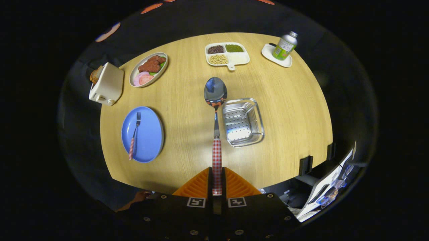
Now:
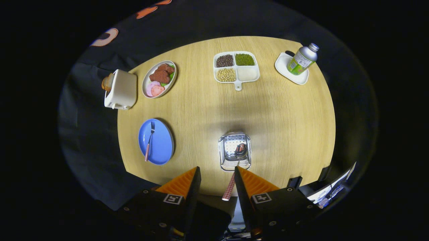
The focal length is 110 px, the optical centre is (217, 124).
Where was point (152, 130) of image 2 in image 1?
[138, 121]
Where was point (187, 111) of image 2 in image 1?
[179, 94]
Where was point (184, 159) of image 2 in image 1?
[177, 150]
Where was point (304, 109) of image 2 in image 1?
[295, 87]
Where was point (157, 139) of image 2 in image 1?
[143, 130]
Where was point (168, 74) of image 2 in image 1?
[158, 63]
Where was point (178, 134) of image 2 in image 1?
[168, 120]
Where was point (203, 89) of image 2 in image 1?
[195, 73]
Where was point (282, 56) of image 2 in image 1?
[266, 46]
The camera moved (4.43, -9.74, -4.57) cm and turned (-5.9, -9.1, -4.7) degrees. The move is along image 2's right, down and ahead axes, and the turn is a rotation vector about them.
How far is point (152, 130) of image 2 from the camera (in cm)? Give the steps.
In image 1: (138, 121)
Lens distortion: too large to triangulate
Depth ≈ 39.9 cm
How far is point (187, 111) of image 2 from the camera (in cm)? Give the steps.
In image 1: (179, 94)
Lens distortion: too large to triangulate
Depth ≈ 37.2 cm
